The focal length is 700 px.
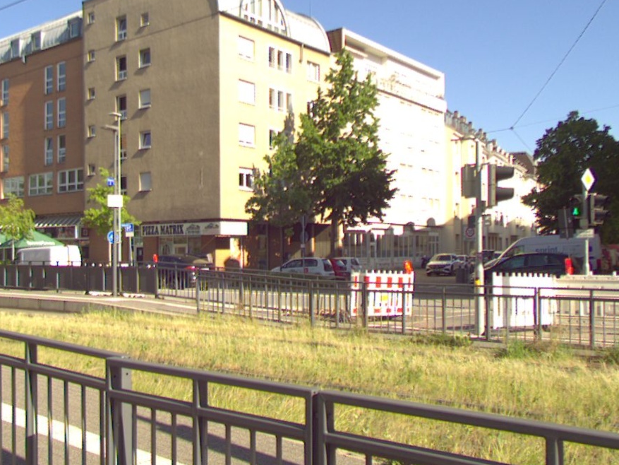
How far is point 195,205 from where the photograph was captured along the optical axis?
4353 cm

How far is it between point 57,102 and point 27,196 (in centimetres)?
792

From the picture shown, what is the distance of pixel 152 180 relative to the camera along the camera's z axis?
45604mm

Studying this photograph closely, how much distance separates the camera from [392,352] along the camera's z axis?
10.7 metres

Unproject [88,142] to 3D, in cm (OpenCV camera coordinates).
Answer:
(-1599, -635, 4930)

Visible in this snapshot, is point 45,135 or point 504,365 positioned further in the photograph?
point 45,135

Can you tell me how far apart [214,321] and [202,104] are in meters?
31.2

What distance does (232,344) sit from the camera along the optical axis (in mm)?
11539

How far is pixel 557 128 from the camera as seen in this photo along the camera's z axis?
190 ft

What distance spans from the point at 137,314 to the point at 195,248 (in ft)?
101

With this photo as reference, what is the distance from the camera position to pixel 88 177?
49.2m

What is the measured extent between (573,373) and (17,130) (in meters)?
54.3

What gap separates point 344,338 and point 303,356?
255 cm

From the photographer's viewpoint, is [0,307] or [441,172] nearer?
[0,307]

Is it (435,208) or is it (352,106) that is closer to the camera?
(352,106)

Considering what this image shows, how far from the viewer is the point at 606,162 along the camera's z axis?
179ft

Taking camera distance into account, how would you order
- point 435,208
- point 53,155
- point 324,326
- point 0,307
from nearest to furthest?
point 324,326 → point 0,307 → point 53,155 → point 435,208

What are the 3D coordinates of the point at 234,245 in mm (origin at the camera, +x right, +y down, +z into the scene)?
(-5005, 858, 46296)

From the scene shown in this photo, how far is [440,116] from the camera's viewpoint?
242 feet

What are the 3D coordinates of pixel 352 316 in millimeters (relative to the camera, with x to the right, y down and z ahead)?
(869, 1760, 15395)

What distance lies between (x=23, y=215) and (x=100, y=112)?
12.7 metres

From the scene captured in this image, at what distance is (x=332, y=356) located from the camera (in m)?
9.73

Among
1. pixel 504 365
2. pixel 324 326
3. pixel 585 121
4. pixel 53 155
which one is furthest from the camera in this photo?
pixel 585 121
